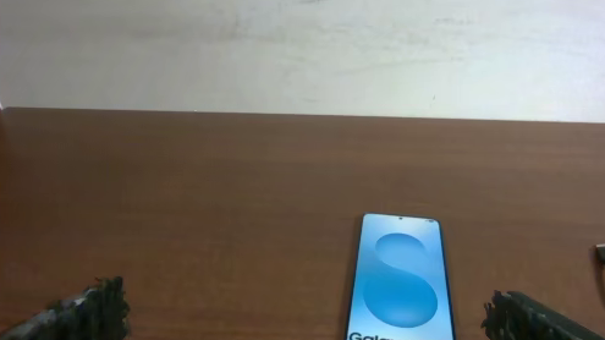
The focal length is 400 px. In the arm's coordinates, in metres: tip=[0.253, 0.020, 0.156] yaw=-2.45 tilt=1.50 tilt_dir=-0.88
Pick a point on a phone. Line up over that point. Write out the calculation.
Phone: pixel (400, 322)
Where the gripper would land: below the picture
Offset right in the picture ~ 0.061 m
Offset up in the picture ~ 0.127 m
Picture right, in the arm's axes = (cos(yaw), sin(yaw)) = (cos(-2.45), sin(-2.45)) = (-0.770, -0.638)
Picture up, in the arm's axes = (-sin(yaw), cos(yaw)) = (0.638, -0.770)
Move = offset right * picture right + offset up * picture up = 0.061 * (-0.770, -0.638) + 0.127 * (0.638, -0.770) = (0.034, -0.137) m
Target = tip + move = (0.253, 0.020) + (0.034, -0.137) = (0.287, -0.117) m
Length of the move = sqrt(0.034**2 + (-0.137)**2) = 0.141 m
Lined up before moving (within 0.02 m)? 0.141 >= 0.02, so no
